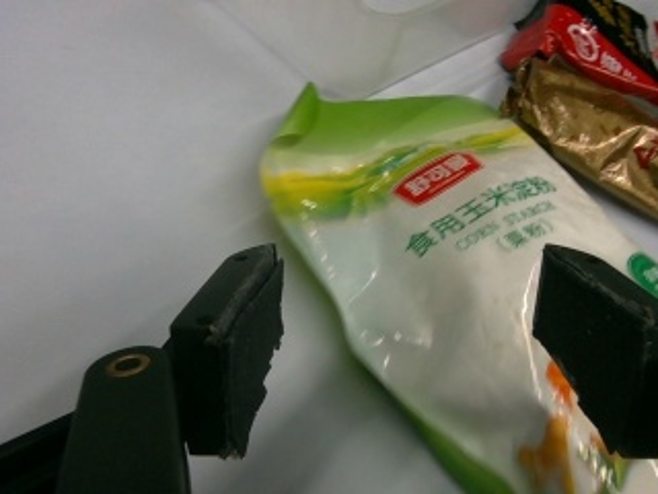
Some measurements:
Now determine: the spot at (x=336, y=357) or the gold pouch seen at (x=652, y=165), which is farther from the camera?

The gold pouch seen at (x=652, y=165).

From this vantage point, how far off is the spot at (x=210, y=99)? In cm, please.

20 cm.

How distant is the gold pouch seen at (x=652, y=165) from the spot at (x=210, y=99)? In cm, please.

22 cm.

